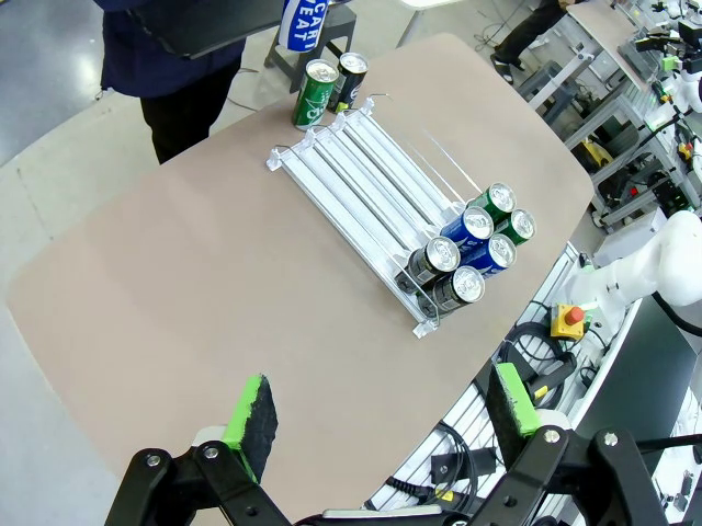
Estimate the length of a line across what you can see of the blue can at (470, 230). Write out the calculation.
Real span ≈ 5.0 cm
Edges: (459, 217), (482, 244)
Span in the image = √((482 - 459)² + (244 - 217)²) = 35 px
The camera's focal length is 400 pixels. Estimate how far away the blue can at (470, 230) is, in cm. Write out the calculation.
Depth = focal length × real span / span in the image = 400 × 5.0 / 35 = 57.1 cm
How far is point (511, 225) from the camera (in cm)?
56.9
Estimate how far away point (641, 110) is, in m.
1.468
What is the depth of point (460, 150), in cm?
78.1
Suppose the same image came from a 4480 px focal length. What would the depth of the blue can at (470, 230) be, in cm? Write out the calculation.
Depth = focal length × real span / span in the image = 4480 × 5.0 / 35 = 640.0 cm
